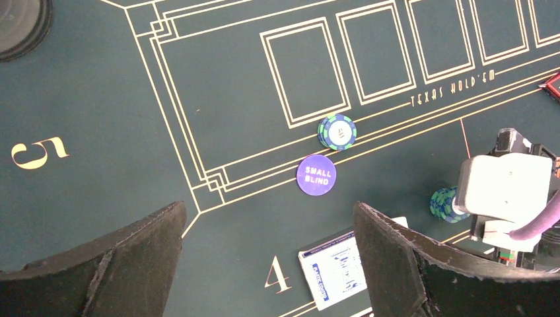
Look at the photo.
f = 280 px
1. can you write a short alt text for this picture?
a dark texas hold'em mat with chips, a purple small blind disc and cards, seen between two black gripper fingers.
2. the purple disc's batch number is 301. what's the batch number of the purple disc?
the purple disc's batch number is 301.
3. If you measured from the camera, would the spot at (22, 61) or the spot at (177, 214) be closer?
The spot at (177, 214)
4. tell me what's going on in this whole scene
the camera looks down at a dark green-blue playing mat with cream lines and card outlines printed on it. a patterned chip and a purple disc sit near the middle, with a white-bordered card low down between two dark gripper fingers. on the right, another gripper with a pale block on it is over a second patterned chip.
5. Has the small-blind disc located at (316, 174) got more than 200 millimeters of space between it and the camera? (yes/no)
Yes
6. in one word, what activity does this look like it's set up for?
poker
